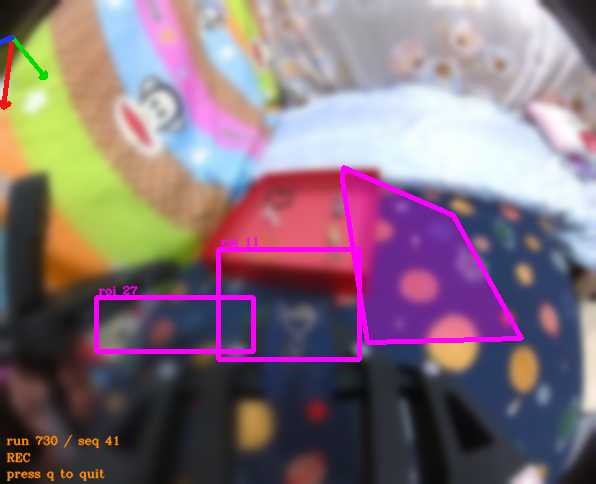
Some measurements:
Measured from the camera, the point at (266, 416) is 8 inches away.
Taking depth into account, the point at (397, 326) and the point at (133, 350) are 15 inches apart.
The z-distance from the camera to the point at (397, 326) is 9 inches.
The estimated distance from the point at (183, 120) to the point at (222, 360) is 24 inches.
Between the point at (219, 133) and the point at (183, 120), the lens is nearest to the point at (183, 120).
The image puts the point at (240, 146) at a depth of 22 inches.
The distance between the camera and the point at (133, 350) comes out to 11 inches.
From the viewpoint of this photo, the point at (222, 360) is 3 inches away.
